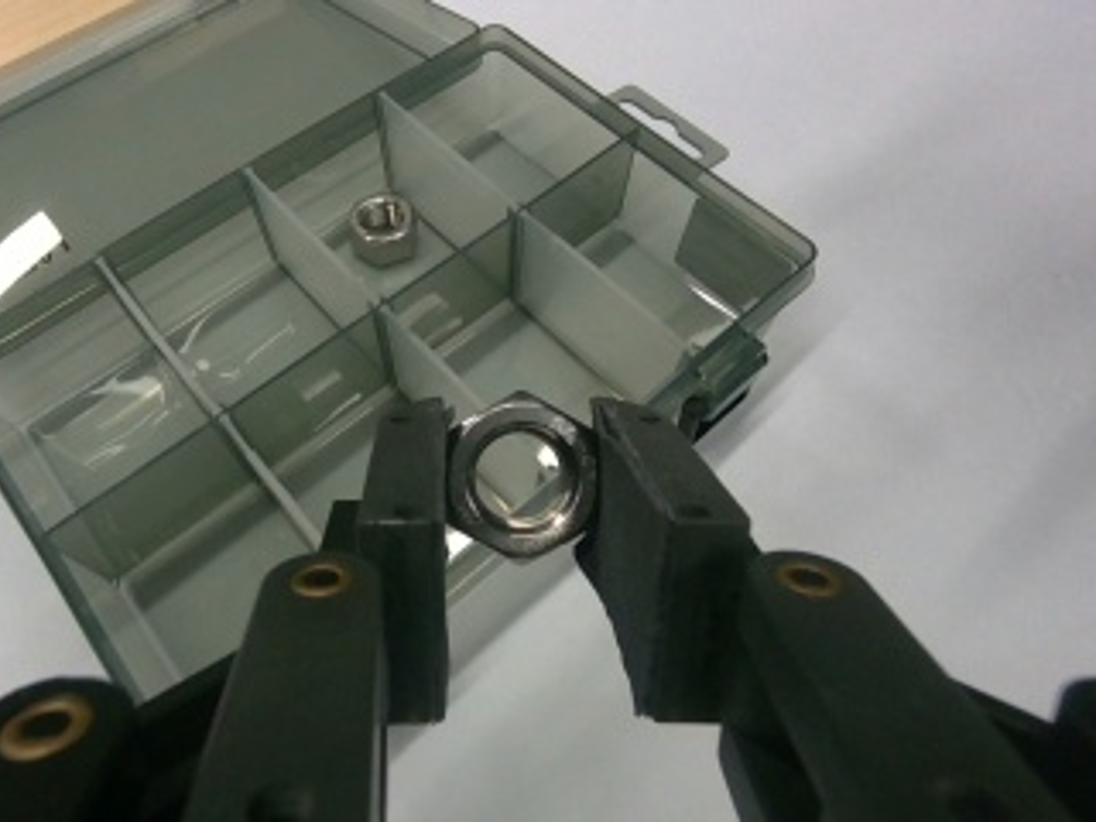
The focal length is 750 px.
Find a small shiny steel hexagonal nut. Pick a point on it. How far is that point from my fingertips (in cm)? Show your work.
Where the fingertips would meet: pixel (521, 460), depth ≈ 11.4 cm
Small shiny steel hexagonal nut: pixel (381, 217), depth ≈ 24.9 cm
Ahead = object depth − fingertip depth = 24.9 − 11.4 = 13.5 cm
Right of the fingertips ≈ -3.5 cm
Down from the fingertips ≈ -7.2 cm
Straight-line distance = √(ahead² + right² + down²) = √(13.5² + (-3.5)² + (-7.2)²) = 15.7 cm
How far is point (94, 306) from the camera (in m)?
0.22
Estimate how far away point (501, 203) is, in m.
0.21
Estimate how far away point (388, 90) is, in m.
0.23
